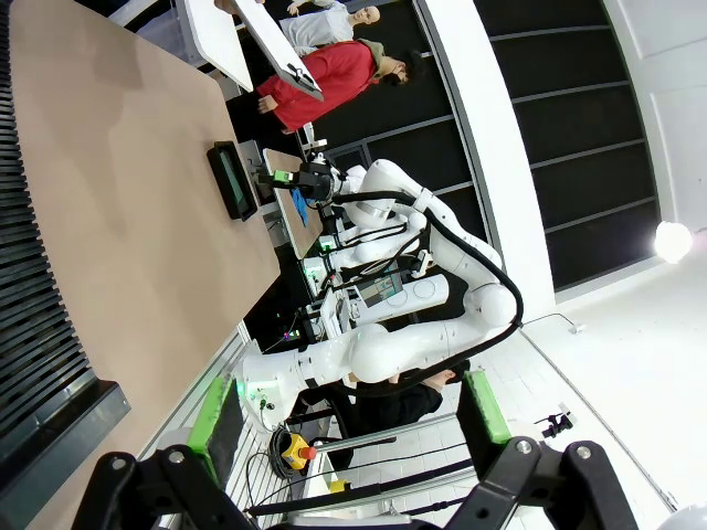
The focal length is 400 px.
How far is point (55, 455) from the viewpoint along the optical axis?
0.207 meters

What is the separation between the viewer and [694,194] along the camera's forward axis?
3.835m

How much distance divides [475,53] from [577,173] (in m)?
2.031

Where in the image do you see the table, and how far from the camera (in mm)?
(123,211), 461 mm

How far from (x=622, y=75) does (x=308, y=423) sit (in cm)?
575.5

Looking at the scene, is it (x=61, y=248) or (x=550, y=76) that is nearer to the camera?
(x=61, y=248)

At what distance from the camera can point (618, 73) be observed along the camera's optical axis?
4.178m

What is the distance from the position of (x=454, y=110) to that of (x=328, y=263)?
3.275 meters

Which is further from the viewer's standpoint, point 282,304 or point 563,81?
point 563,81

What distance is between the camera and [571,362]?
3.670 meters

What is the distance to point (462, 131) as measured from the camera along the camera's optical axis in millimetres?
4532

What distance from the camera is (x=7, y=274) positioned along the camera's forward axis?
9.10 inches

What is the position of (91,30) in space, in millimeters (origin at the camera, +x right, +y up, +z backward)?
(-388, 357, -424)

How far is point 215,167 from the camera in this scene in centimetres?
82.4

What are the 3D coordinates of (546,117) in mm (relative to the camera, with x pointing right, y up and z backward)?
(2445, 1941, -4410)

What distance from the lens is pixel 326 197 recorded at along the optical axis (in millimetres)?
1004

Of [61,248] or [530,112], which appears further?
[530,112]

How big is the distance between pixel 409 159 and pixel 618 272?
3372mm
